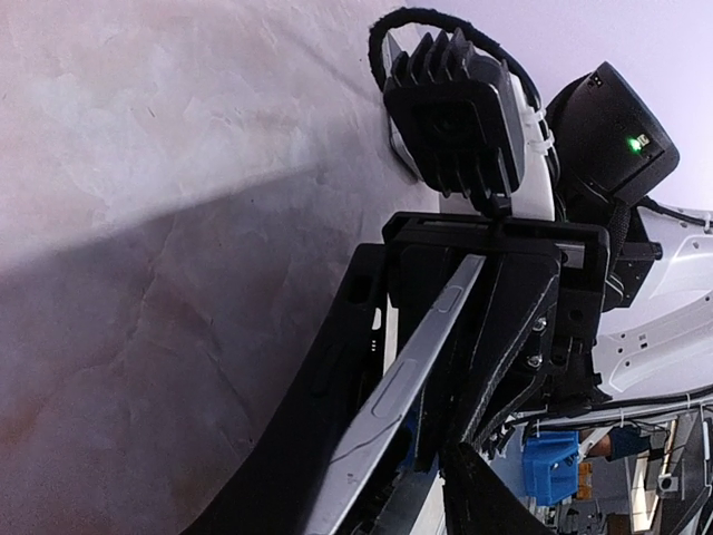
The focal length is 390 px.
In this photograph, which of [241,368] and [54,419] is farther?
[241,368]

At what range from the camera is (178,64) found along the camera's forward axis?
0.405ft

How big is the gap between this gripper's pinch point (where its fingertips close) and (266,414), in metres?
0.057

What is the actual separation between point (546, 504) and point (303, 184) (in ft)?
2.776

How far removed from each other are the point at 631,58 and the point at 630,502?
412.1cm

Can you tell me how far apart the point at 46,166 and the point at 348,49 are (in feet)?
0.782

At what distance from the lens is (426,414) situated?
10.7 cm

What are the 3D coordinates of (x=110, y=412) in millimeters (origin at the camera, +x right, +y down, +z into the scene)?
(-66, 39, 86)

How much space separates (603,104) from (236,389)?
0.203 metres

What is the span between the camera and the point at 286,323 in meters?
0.159

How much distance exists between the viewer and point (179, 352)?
4.37 inches

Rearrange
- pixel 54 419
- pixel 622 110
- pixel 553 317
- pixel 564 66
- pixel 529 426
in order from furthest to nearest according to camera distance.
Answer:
pixel 529 426
pixel 564 66
pixel 622 110
pixel 553 317
pixel 54 419

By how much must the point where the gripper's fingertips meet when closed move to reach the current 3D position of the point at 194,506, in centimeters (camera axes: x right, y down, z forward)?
(-5.3, 2.4, 0.7)

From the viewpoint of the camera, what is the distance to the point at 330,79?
228mm

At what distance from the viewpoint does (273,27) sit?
181 mm

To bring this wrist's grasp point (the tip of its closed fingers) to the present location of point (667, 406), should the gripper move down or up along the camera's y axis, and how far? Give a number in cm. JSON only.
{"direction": "down", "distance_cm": 21.5}

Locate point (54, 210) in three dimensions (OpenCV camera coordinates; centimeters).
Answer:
(-7.9, -1.5, 8.0)

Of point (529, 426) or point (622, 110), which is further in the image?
point (529, 426)

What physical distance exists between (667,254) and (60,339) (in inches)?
12.11

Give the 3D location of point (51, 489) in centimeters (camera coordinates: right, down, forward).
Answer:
(-7.5, 5.4, 6.5)

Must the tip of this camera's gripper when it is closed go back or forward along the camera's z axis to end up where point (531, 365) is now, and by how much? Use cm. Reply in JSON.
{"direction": "forward", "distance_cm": 2.5}

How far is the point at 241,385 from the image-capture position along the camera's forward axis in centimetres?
13.1

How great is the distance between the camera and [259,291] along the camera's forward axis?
147 millimetres

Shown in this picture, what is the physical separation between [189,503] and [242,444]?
0.030 m

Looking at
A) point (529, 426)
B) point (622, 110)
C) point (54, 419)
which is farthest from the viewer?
point (529, 426)

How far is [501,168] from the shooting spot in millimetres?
113

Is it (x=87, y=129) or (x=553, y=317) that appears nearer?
(x=87, y=129)
